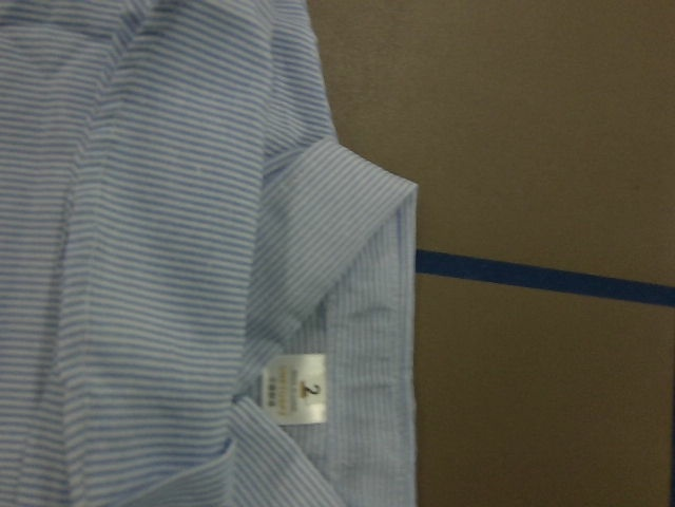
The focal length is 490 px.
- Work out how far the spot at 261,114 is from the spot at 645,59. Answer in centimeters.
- My estimate is 20.8 centimeters.
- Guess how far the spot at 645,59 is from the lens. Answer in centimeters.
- 25.2 centimeters from the camera.
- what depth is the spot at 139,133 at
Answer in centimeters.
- About 16.1 centimeters.
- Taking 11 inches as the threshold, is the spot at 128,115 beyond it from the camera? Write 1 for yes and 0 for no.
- 0
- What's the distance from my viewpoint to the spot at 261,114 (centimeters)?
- Maybe 17.7 centimeters.
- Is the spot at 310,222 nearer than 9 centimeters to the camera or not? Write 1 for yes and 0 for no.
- 0
